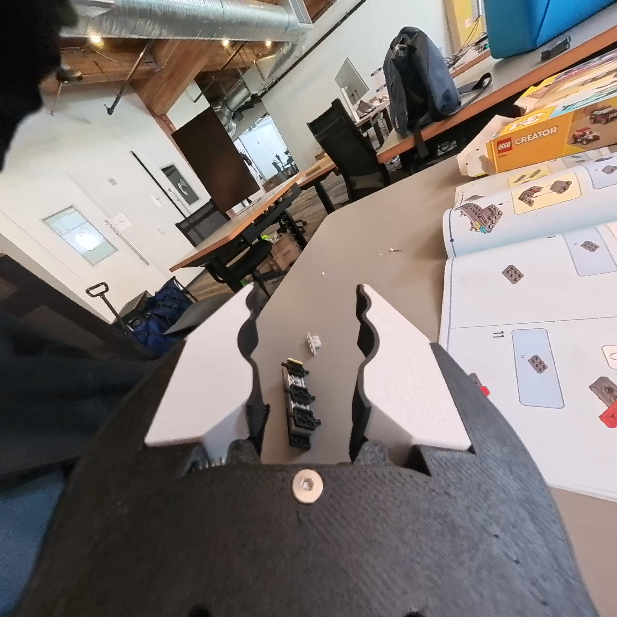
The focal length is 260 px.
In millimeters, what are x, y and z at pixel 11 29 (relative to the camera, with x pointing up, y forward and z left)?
(215, 199, 228)

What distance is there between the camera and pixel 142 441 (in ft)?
0.200

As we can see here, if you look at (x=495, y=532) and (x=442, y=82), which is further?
(x=442, y=82)

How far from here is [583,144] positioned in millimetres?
278

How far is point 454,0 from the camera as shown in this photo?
4.444 metres

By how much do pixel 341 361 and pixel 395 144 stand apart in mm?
998

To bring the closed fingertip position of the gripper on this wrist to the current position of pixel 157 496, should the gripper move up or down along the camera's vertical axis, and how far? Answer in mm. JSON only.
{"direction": "down", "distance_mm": 50}

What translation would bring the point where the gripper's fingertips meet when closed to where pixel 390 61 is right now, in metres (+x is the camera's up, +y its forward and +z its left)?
(0.779, 0.678, -0.265)

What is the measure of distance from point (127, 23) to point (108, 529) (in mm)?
3833

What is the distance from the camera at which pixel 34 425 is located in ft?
0.669

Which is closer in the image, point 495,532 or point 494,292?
point 495,532

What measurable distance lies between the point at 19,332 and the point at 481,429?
38.4cm

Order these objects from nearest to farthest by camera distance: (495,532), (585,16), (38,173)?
(495,532) → (585,16) → (38,173)

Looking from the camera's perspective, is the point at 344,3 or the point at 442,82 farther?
the point at 344,3

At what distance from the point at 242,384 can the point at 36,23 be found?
0.345 m

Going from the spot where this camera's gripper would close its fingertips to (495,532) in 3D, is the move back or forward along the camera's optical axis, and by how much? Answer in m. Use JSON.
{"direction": "back", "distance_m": 0.107}

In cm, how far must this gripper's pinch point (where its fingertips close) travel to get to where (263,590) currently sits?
12.8

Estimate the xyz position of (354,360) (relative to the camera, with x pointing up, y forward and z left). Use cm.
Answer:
(-4.6, 22.7, -4.1)

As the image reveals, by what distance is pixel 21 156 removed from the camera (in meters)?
3.498

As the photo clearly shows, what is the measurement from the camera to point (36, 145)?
3628 millimetres

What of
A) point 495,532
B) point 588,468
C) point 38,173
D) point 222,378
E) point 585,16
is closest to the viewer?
point 495,532

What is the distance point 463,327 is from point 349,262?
0.213 meters

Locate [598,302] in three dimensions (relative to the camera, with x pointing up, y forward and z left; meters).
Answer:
(0.003, 0.155, -0.173)

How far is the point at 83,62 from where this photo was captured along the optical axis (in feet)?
11.700

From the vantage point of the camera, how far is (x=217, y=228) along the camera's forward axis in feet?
8.292

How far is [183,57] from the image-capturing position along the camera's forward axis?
436.3 cm

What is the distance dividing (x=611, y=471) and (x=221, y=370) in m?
0.159
